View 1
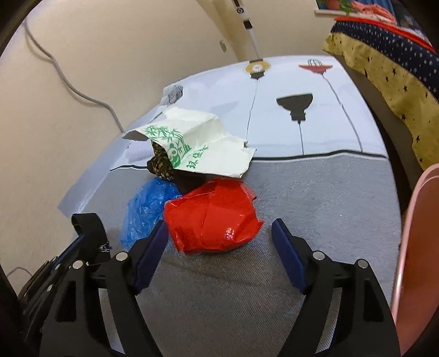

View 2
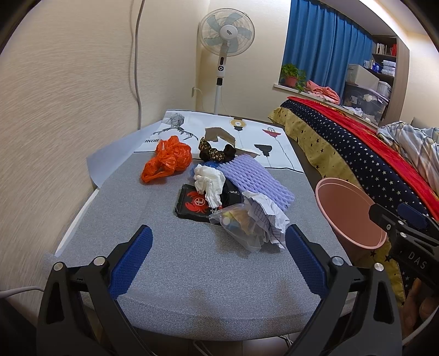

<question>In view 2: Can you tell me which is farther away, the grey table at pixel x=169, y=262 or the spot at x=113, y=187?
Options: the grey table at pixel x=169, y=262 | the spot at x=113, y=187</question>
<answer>the spot at x=113, y=187</answer>
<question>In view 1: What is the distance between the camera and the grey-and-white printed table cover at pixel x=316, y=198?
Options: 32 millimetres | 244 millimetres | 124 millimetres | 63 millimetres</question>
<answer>124 millimetres</answer>
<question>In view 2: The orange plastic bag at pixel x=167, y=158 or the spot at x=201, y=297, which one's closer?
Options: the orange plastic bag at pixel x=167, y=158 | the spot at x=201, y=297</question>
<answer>the spot at x=201, y=297</answer>
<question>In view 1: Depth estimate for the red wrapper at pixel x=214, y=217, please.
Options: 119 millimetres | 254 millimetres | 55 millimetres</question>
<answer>119 millimetres</answer>
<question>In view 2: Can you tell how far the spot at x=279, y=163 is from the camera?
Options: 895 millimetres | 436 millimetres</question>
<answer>436 millimetres</answer>
